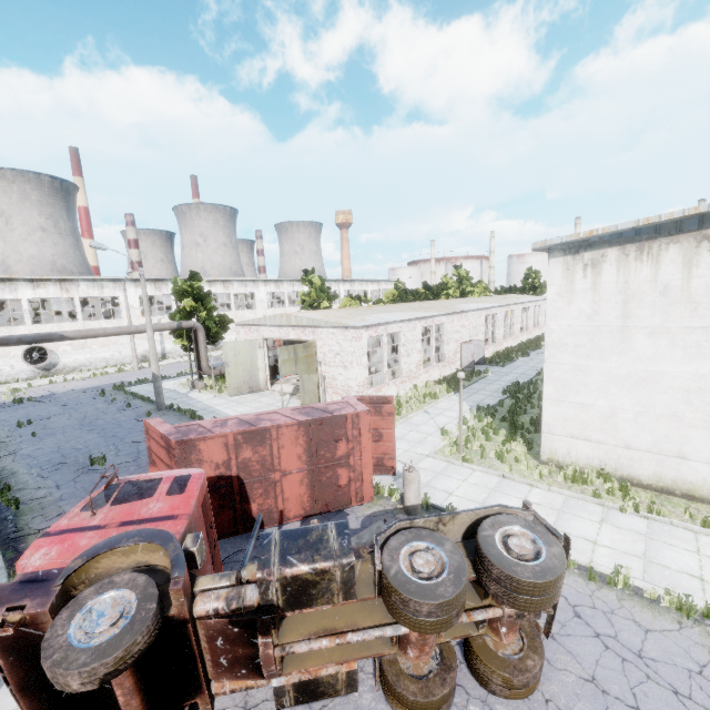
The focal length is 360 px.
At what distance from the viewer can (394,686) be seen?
18.2 feet

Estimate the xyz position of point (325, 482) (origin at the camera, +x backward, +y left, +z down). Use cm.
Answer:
(-1090, 90, 390)

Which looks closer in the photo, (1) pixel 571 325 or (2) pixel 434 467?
(1) pixel 571 325

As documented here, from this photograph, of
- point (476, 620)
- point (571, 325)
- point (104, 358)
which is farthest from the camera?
point (104, 358)

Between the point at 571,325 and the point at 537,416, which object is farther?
the point at 537,416

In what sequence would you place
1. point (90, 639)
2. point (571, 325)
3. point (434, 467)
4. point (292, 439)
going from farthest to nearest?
point (434, 467) > point (571, 325) > point (292, 439) > point (90, 639)

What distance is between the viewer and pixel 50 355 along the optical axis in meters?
35.3

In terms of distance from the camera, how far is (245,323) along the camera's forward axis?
26.5m

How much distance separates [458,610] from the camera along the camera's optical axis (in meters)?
4.93

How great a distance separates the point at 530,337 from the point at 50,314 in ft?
236

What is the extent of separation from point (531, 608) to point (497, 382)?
874 inches

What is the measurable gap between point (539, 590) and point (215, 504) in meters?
8.14

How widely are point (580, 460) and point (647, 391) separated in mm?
3236

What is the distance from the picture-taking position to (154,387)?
22516 mm

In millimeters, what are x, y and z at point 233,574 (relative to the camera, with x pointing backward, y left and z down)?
(-5527, 1891, 3411)

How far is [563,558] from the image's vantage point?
5.29 metres

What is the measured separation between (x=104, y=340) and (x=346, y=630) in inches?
1732

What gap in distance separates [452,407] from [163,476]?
16.5 meters

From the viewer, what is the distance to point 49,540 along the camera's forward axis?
5637 mm

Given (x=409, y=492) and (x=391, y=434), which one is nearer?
(x=409, y=492)

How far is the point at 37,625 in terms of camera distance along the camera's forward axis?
4.66 metres

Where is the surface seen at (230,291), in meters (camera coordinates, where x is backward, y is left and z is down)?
(-50.41, 17.72, -9.06)

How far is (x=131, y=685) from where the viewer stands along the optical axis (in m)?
4.91
